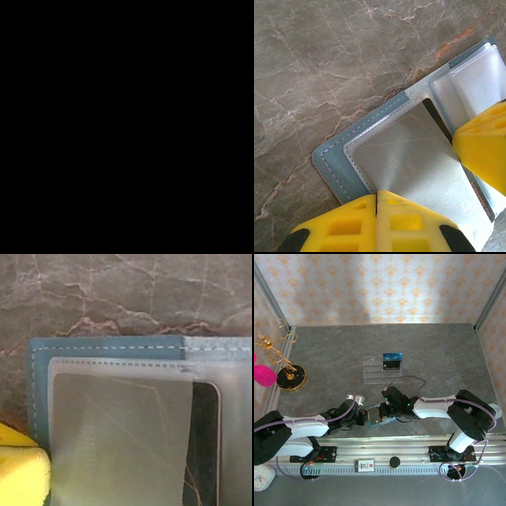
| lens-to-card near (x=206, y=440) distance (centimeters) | 9.7 |
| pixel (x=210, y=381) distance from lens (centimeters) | 9.6 |
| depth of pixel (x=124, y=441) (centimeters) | 11.4 |
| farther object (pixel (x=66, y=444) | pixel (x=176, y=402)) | pixel (x=66, y=444) |
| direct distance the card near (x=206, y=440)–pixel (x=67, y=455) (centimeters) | 4.7 |
